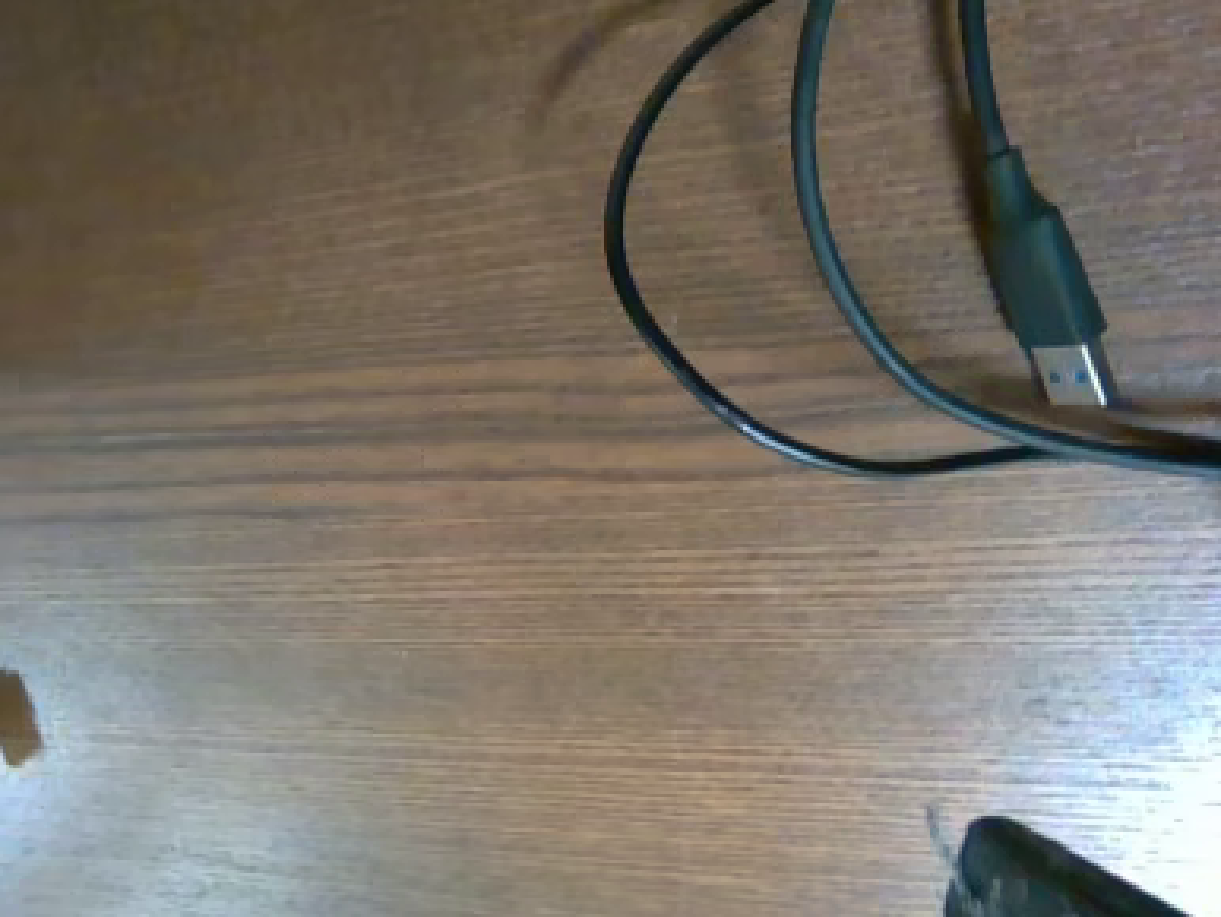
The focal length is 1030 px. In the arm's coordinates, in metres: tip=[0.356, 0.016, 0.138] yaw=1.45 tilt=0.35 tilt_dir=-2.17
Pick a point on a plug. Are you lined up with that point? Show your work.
Plug: pixel (1039, 279)
Going straight down, the gripper lands at: (673, 475)
Error right in the image ~ 0.066 m
Error up in the image ~ 0.045 m
Image right, in the arm's axes = (cos(yaw), sin(yaw)) = (cos(1.45), sin(1.45)) = (0.121, 0.993)
Image up, in the arm's axes = (-sin(yaw), cos(yaw)) = (-0.993, 0.121)
Move = error right * image right + error up * image up = 0.066 * (0.121, 0.993) + 0.045 * (-0.993, 0.121) = (-0.037, 0.071) m
New position = tip + move = (0.356, 0.016) + (-0.037, 0.071) = (0.319, 0.087) m
Distance to move = sqrt((-0.037)**2 + 0.071**2) = 0.080 m
Lined up (within 0.02 m)? 0.080 >= 0.02, so no
